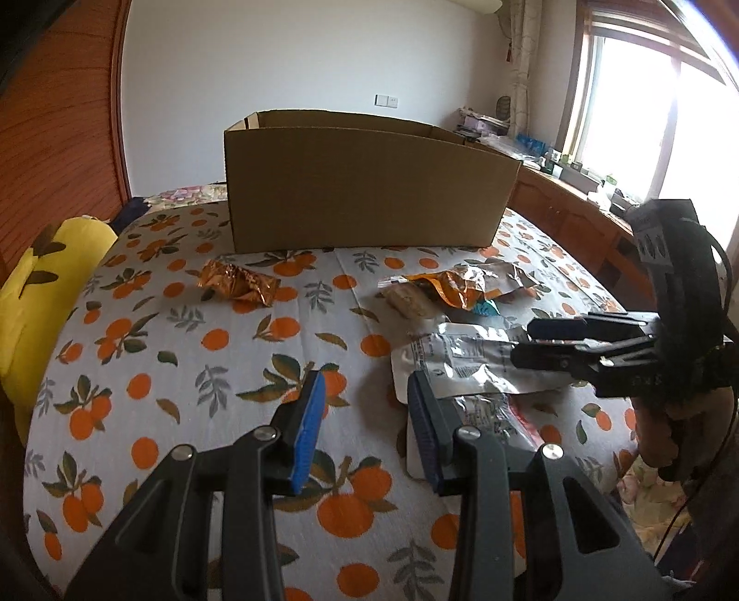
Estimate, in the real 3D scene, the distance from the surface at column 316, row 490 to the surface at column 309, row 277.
17.5 cm.
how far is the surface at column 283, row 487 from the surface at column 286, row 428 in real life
2.1 cm.
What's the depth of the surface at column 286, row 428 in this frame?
8.1 cm.
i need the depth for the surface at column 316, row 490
11.8 cm.
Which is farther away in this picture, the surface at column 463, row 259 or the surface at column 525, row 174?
The surface at column 525, row 174.
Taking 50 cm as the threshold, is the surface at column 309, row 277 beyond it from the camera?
Nope.
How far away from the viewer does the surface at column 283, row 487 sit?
6.3 cm.
